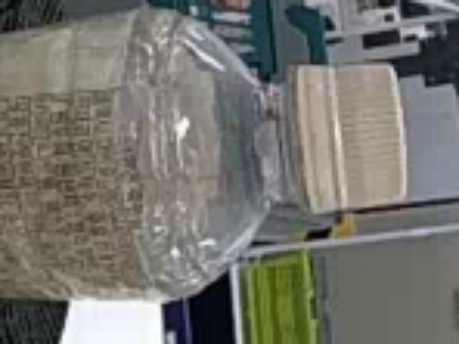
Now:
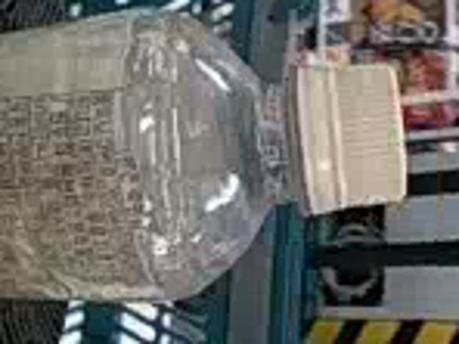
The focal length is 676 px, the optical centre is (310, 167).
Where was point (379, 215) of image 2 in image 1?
hidden
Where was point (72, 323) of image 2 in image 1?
hidden
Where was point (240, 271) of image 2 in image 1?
hidden
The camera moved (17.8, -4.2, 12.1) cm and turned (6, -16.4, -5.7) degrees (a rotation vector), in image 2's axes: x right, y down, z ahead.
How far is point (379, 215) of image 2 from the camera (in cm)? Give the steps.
Match in image 1: hidden, so can't triangulate
Estimated depth ≈ 227.6 cm
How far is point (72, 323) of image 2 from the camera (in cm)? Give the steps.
Match in image 1: hidden, so can't triangulate
Estimated depth ≈ 45.2 cm
